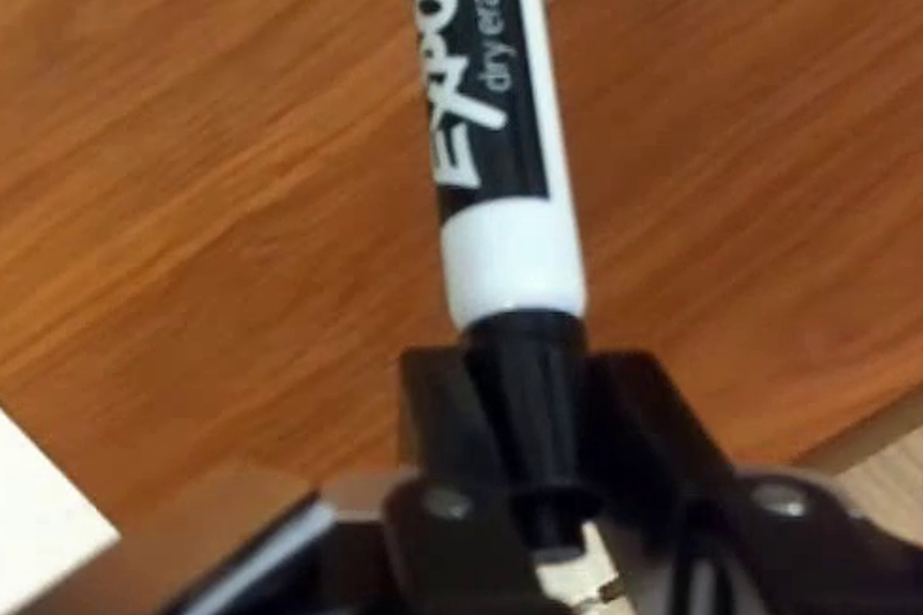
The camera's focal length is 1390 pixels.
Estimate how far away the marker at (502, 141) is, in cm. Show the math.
Physical size ≈ 1.6 cm
Edges: (429, 150), (561, 134)
Size in pixels = √((561 - 429)² + (150 - 134)²) = 133 px
Depth = focal length × physical size / size in pixels = 1390 × 1.6 / 133 = 16.7 cm
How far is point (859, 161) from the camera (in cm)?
35.0
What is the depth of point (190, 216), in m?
0.351
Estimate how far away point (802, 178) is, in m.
0.351
